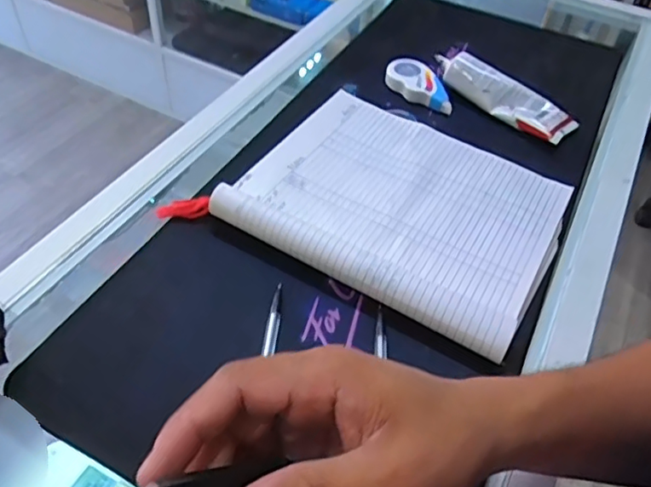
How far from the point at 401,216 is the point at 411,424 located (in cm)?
26.0

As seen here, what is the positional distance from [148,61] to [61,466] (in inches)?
69.71

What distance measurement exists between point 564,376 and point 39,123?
2114mm

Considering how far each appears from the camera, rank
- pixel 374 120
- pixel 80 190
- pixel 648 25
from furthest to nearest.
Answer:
1. pixel 80 190
2. pixel 648 25
3. pixel 374 120

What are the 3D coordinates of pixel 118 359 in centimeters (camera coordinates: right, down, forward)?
(-14.1, 7.9, 38.6)

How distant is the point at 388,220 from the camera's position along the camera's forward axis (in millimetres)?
460

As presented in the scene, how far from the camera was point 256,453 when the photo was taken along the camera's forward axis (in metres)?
0.255

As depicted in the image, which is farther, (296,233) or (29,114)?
(29,114)

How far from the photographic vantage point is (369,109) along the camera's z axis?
0.560 metres

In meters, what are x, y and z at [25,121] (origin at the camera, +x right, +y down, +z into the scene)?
(-1.066, -0.435, 2.018)

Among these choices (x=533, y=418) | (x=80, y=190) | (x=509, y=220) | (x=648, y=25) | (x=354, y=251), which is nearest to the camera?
(x=533, y=418)

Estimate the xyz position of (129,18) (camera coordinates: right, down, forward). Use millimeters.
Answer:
(-619, -713, 1795)

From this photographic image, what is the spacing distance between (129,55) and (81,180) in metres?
0.456

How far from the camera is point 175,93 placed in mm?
1938

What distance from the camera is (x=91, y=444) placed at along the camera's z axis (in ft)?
1.122

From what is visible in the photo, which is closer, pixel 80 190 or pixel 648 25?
pixel 648 25

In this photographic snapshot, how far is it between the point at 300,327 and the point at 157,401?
4.22 inches

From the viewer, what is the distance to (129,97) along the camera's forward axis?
2.041 meters

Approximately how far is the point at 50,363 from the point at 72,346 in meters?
0.017

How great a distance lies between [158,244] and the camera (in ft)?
1.471

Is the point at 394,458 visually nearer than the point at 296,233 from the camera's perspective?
Yes

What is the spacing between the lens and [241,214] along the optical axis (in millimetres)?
439

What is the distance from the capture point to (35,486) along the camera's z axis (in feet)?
1.066
